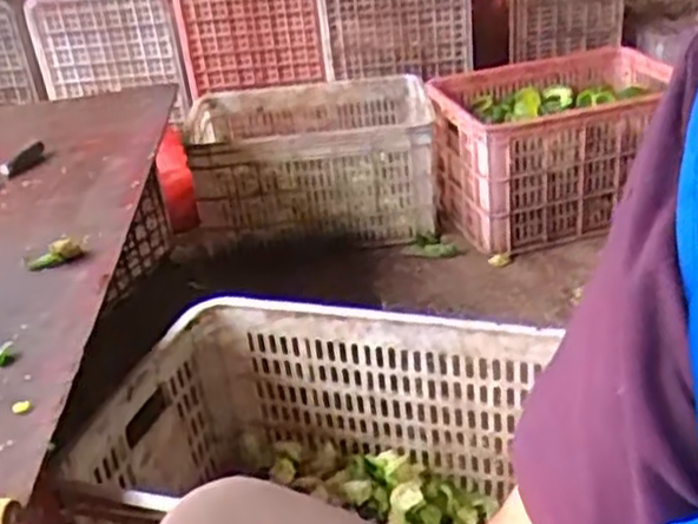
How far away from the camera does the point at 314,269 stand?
1669 mm

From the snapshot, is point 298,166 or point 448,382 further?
point 298,166

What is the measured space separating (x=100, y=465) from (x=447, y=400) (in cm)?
40.9

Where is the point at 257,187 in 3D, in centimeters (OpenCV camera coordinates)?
(-18.0, -14.8, 165.1)

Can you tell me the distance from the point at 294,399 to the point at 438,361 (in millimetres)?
218

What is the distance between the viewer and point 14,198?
124.2 cm

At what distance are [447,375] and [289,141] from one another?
0.716 m

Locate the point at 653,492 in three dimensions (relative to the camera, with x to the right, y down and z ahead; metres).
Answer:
(0.103, 0.078, 0.279)

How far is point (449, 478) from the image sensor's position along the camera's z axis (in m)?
1.072

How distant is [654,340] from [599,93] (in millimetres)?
1532

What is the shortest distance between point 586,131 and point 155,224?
0.863 meters

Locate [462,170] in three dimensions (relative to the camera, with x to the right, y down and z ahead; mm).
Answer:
(224, -180, 1634)

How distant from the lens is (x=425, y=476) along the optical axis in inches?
41.60

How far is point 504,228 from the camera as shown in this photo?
1.585 m

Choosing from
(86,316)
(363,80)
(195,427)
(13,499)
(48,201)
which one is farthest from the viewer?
(363,80)

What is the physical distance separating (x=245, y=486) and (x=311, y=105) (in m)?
1.351

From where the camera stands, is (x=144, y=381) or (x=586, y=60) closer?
(x=144, y=381)

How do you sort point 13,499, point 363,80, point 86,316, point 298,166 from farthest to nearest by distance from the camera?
point 363,80 → point 298,166 → point 86,316 → point 13,499

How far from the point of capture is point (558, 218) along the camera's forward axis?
1.614m

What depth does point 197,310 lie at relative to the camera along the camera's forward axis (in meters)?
1.029

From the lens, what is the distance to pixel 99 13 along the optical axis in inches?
71.35

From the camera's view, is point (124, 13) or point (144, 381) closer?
point (144, 381)

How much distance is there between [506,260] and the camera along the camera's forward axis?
1.612m
